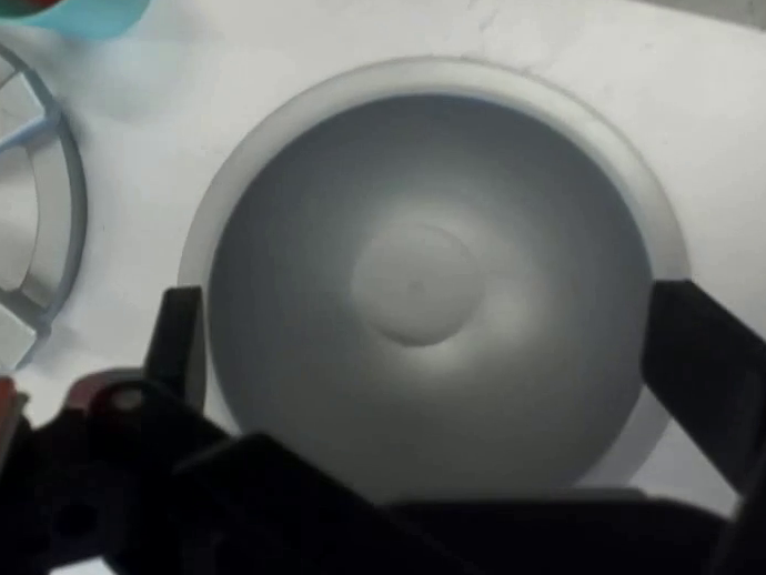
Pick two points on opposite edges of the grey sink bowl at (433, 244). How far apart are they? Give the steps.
Physical size ≈ 15.8 cm
Edge pixels: (205, 287), (685, 270)
Size in the image = √((685 - 205)² + (287 - 270)²) = 480 px
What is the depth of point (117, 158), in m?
0.294
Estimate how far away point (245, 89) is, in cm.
28.6
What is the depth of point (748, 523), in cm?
8.1
